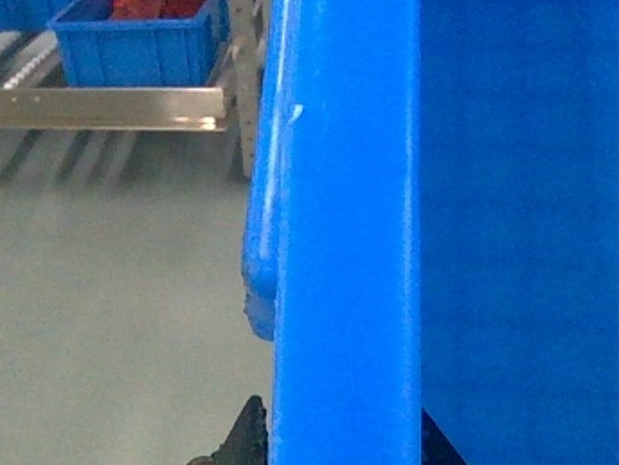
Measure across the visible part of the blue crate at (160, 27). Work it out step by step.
Real size ≈ 38.4 cm
Edge pixels: (53, 27), (227, 27)
Apparent size = 227 − 53 = 174 px
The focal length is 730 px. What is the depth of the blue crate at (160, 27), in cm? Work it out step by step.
Depth = focal length × real size / apparent size = 730 × 38.4 / 174 = 161.1 cm
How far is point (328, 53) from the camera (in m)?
0.08
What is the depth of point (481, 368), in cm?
22.9
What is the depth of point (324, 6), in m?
0.09
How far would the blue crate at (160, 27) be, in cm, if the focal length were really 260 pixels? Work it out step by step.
Depth = focal length × real size / apparent size = 260 × 38.4 / 174 = 57.4 cm
